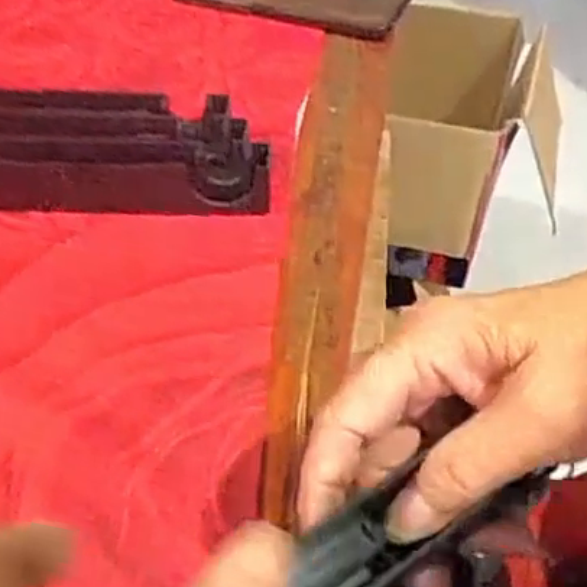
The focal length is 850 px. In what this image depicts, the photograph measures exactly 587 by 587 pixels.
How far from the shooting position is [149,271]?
0.415 m

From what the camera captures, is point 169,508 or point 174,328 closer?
point 169,508

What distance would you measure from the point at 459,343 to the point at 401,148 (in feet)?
1.686

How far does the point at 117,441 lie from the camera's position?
1.117ft

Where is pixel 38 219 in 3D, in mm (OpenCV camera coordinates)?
(-132, -39, 441)

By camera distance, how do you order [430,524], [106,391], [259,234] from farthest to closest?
1. [259,234]
2. [106,391]
3. [430,524]

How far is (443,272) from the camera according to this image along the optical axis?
0.881 metres

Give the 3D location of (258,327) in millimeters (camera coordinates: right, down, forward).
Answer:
(-16, 15, 387)

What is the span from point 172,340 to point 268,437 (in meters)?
0.066

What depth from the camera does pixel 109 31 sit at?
59.5cm

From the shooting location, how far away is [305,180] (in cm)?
47.4

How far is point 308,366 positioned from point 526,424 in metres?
0.147

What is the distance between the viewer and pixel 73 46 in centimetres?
58.2

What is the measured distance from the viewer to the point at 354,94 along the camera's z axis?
1.836 feet

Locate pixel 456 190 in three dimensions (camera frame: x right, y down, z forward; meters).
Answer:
(0.142, -0.090, 0.760)

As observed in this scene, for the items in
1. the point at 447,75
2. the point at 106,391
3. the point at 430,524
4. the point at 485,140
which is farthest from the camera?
the point at 447,75

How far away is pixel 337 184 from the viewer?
1.562ft

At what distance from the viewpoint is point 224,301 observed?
1.309 ft

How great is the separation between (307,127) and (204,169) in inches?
3.25

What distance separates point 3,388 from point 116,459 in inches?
2.50

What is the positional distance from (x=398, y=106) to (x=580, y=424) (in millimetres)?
701

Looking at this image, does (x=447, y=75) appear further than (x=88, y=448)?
Yes

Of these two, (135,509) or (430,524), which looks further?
(135,509)
